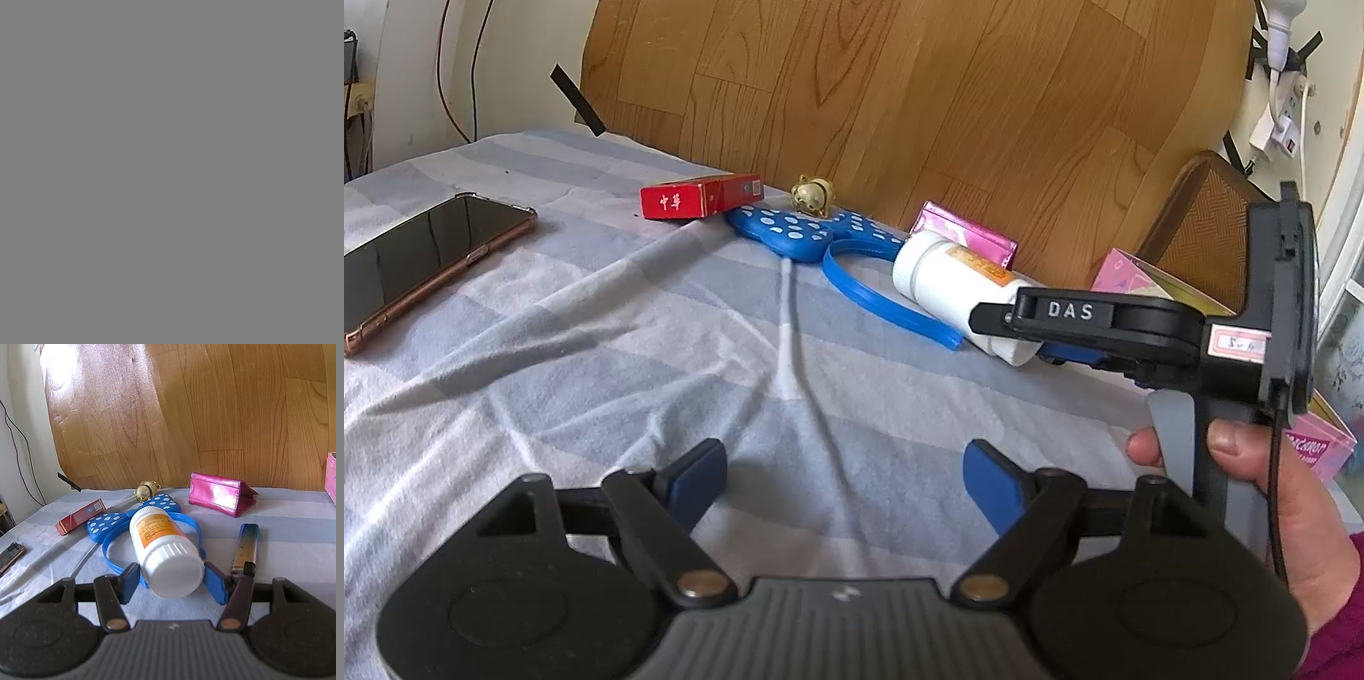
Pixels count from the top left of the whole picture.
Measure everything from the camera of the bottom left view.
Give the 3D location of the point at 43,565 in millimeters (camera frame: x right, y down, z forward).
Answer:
(-184, 75, 233)

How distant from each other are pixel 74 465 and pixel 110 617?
1.691ft

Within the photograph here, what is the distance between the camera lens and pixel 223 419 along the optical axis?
305 mm

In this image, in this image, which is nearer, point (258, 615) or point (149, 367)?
point (258, 615)

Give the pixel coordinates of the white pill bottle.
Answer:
[166,551]

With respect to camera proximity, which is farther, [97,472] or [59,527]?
[97,472]

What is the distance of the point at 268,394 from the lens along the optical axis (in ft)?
0.819

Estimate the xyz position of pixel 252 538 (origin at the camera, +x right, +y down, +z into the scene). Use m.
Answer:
(0.090, 0.028, 0.191)

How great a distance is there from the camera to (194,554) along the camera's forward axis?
0.123 meters

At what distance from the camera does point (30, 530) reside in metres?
0.370

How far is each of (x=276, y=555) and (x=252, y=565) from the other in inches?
1.51

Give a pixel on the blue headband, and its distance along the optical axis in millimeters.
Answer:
(117,530), 268 millimeters

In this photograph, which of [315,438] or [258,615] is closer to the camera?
[258,615]

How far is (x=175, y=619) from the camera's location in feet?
0.448

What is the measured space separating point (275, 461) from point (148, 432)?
0.251 metres

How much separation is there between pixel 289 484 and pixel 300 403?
0.159 meters

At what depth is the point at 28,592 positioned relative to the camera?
7.39 inches

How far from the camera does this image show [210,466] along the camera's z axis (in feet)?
1.198

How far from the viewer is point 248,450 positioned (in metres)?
0.321
